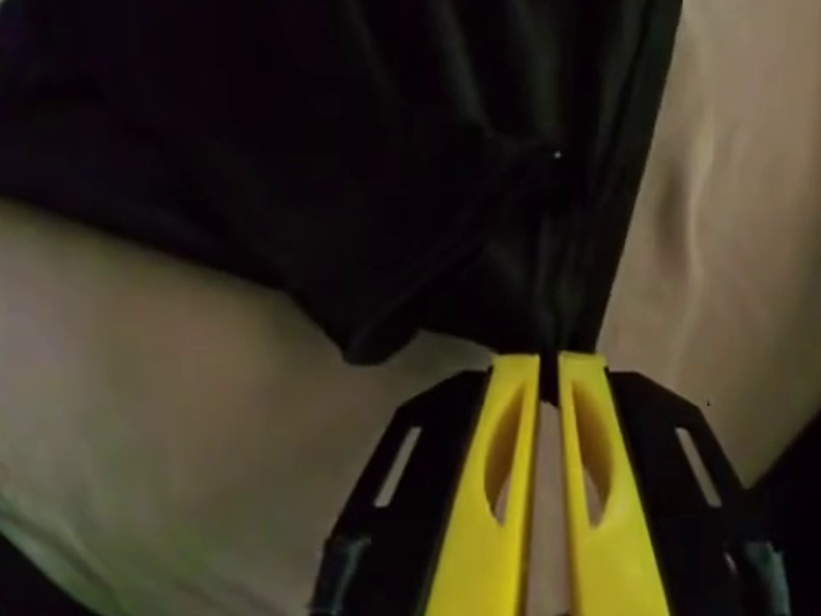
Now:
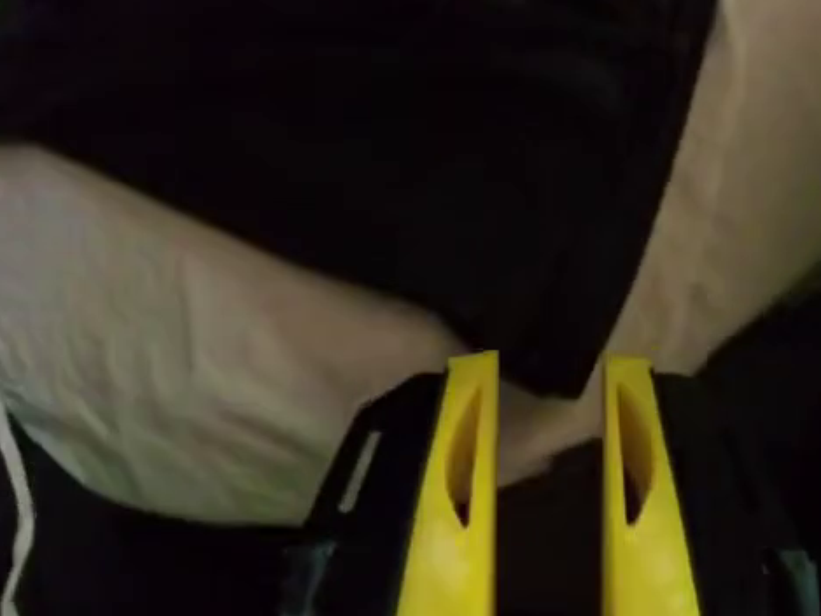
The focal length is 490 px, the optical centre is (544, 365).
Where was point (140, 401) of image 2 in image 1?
[123, 541]
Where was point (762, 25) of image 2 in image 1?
[725, 249]
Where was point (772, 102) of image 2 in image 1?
[724, 337]
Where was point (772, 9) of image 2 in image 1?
[738, 230]
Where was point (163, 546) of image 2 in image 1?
out of view
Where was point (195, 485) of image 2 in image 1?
out of view
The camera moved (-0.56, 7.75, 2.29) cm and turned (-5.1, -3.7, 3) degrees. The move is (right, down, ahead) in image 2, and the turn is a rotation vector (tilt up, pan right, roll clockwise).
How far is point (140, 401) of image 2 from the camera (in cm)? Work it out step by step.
Match in image 1: (123, 541)
Lens distortion: too large to triangulate
Estimated depth ≈ 22.3 cm
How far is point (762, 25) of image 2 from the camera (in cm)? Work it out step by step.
Match in image 1: (725, 249)
Lens distortion: too large to triangulate
Estimated depth ≈ 17.8 cm
